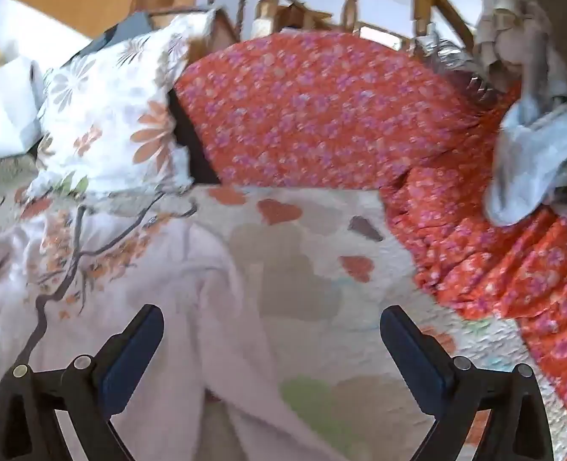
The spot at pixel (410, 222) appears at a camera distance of 486 millimeters.
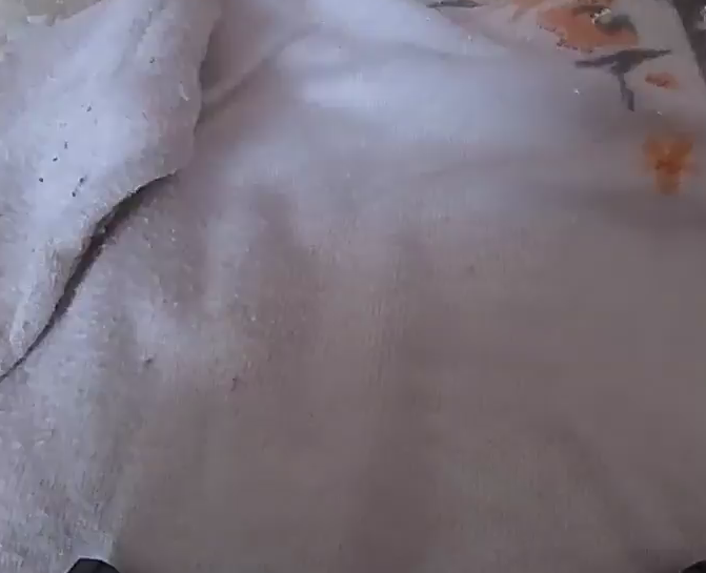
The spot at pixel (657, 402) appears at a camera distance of 115 millimeters.
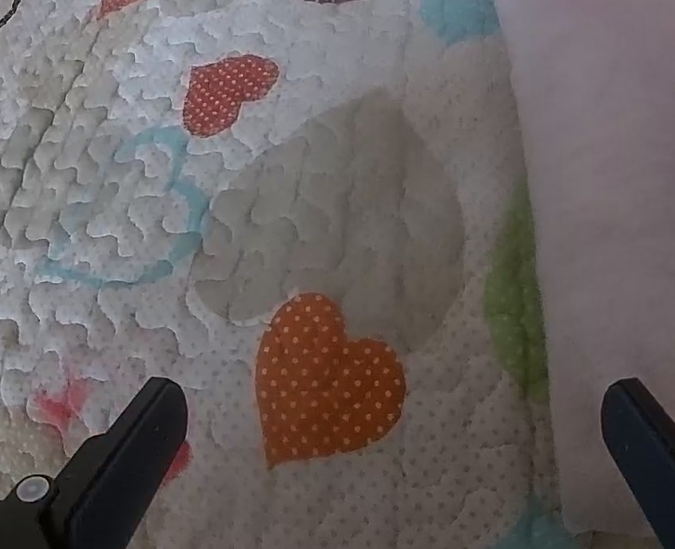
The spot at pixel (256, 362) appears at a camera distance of 176 millimeters.
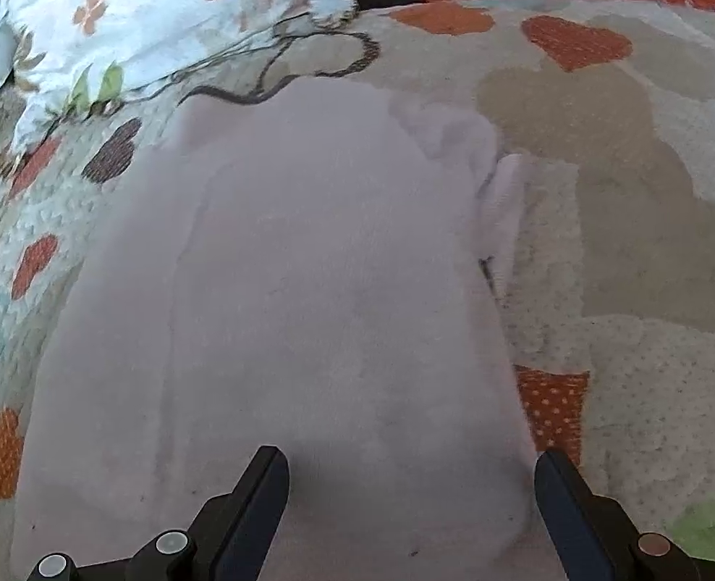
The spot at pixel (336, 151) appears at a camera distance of 190 millimeters.
